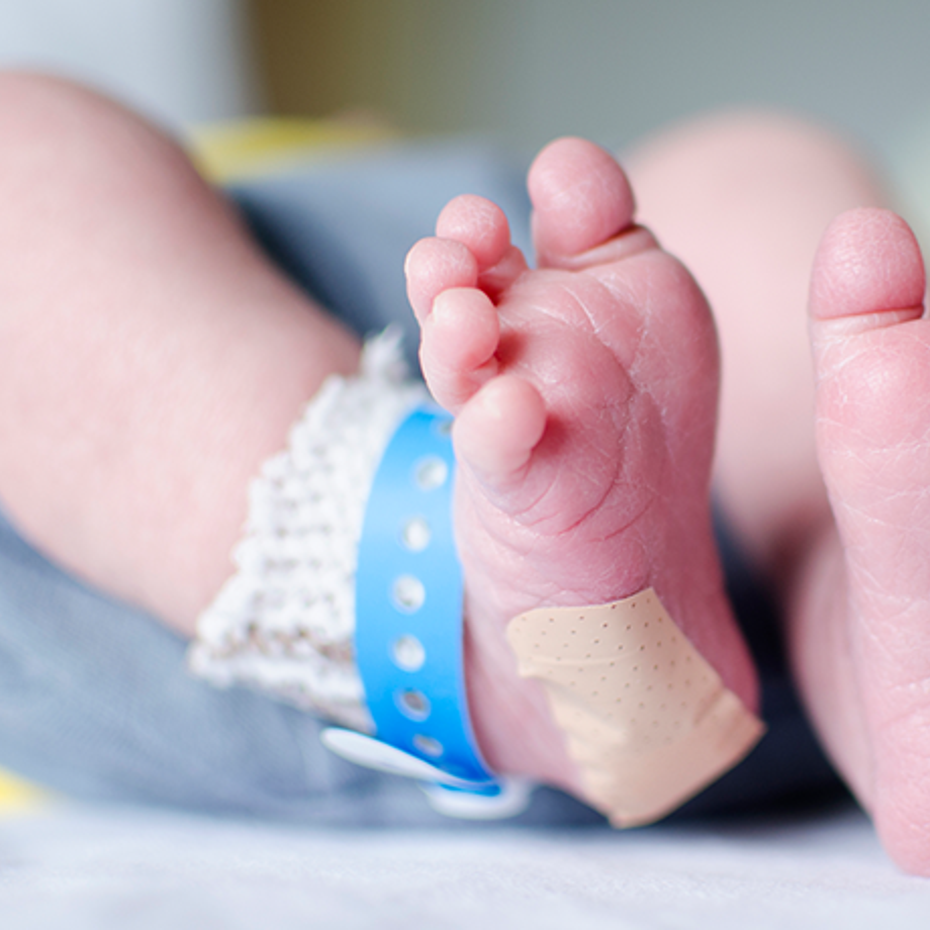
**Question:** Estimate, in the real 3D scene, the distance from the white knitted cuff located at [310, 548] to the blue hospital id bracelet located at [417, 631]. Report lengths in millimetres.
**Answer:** 17

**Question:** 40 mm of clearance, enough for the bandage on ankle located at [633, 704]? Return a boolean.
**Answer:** True

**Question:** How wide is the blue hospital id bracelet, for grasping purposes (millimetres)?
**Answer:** 12

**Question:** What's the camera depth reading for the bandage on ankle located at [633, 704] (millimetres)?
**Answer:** 169

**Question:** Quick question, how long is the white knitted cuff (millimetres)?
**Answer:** 45

